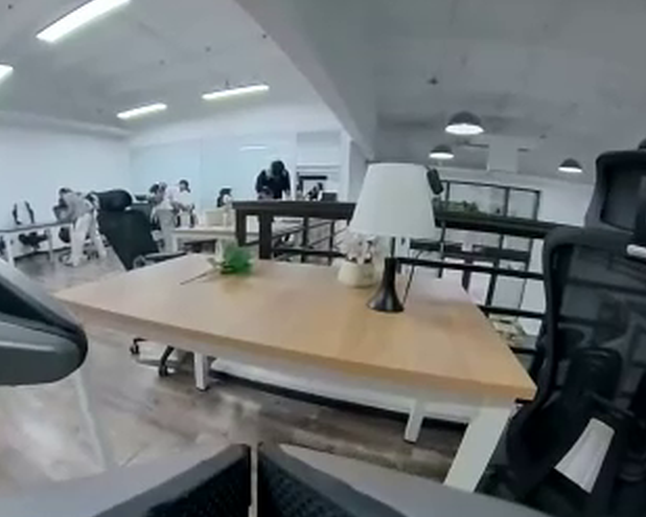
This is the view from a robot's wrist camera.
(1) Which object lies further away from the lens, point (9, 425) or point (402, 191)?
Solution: point (9, 425)
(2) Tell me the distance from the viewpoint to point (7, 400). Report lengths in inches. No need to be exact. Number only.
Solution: 45
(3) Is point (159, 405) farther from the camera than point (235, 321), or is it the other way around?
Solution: point (159, 405)
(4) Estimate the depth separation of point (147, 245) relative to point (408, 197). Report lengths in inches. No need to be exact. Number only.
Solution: 50
